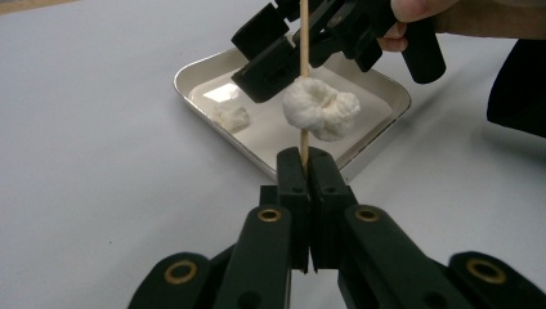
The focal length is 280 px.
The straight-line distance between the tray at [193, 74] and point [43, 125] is 4.4 inches.
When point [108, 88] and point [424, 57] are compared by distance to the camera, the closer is point [424, 57].
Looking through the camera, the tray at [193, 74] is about 9.1 inches away.
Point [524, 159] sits 8.4 inches from the camera.
